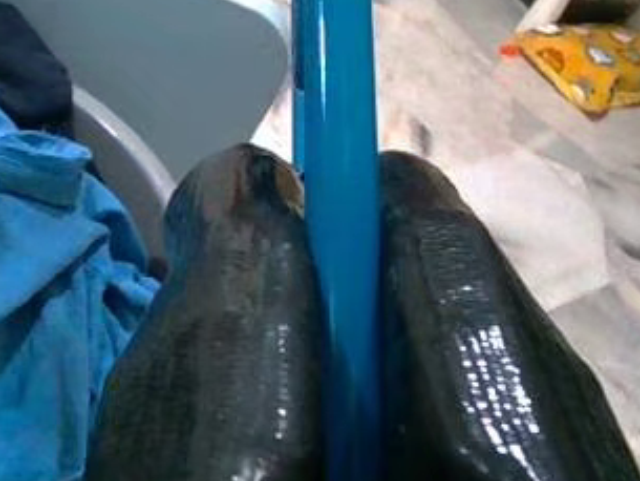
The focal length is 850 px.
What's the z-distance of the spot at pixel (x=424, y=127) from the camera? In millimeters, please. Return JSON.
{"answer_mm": 1555}
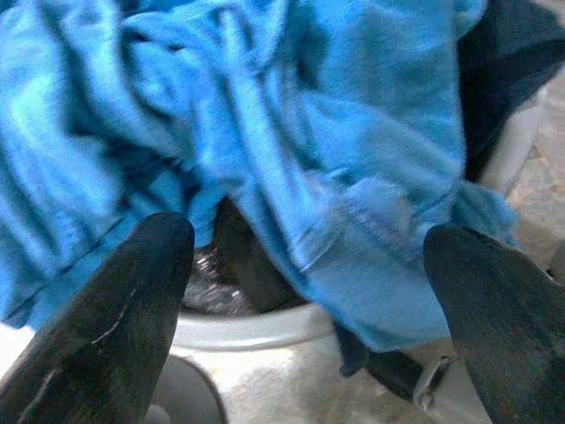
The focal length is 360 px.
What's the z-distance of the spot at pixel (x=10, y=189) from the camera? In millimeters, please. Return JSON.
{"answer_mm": 129}
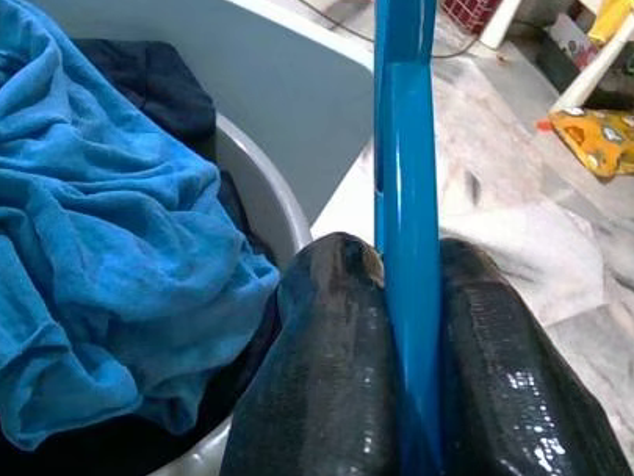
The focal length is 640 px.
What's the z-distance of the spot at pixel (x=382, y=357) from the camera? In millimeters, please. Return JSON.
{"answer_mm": 67}
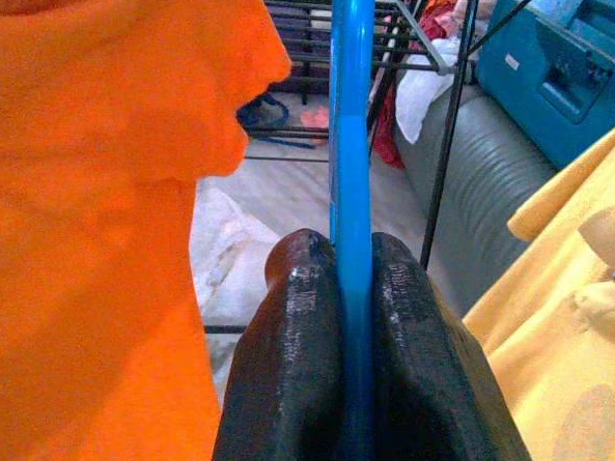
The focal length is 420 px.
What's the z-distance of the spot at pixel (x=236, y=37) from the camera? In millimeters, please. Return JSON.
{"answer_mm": 268}
